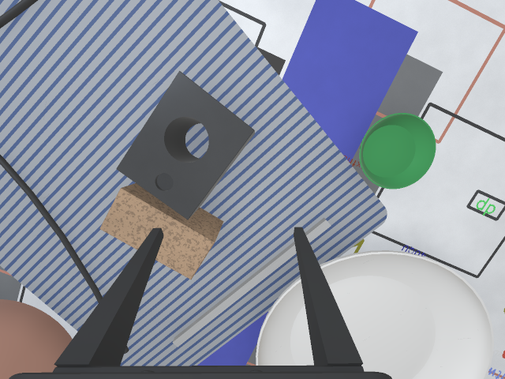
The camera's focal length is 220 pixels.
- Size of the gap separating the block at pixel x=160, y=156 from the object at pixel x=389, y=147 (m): 0.10
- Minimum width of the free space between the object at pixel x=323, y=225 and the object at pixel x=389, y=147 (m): 0.06
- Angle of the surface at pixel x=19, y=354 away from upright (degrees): 9
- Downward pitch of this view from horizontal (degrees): 79
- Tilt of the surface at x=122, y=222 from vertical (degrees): 90
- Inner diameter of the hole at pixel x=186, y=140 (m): 0.04
